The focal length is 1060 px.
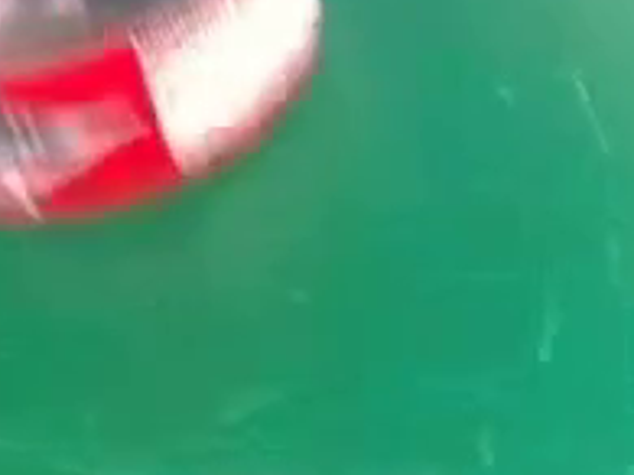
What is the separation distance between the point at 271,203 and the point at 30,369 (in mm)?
45

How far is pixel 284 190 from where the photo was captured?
16.7cm

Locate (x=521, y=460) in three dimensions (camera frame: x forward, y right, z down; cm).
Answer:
(13.1, 2.6, 2.8)

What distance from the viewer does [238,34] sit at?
0.159m

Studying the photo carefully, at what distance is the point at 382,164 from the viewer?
16.8 centimetres

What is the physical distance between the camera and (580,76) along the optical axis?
176 mm

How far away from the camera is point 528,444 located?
133 millimetres

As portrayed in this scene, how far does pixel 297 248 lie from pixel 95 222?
0.110ft

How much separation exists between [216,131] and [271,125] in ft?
0.042

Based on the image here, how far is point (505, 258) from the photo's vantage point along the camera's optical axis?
6.03 inches

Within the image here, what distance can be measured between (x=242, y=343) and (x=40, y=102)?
0.044 metres

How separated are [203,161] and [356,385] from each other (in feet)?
0.156

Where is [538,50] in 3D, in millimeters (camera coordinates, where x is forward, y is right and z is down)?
(181, 36, -30)

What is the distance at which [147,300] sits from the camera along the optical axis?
156 millimetres

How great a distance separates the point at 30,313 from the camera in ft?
0.513

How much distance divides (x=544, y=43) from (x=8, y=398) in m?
0.104

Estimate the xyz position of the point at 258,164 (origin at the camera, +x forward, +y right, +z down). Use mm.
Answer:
(171, -10, -11)

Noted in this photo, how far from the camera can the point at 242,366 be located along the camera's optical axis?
0.479 ft
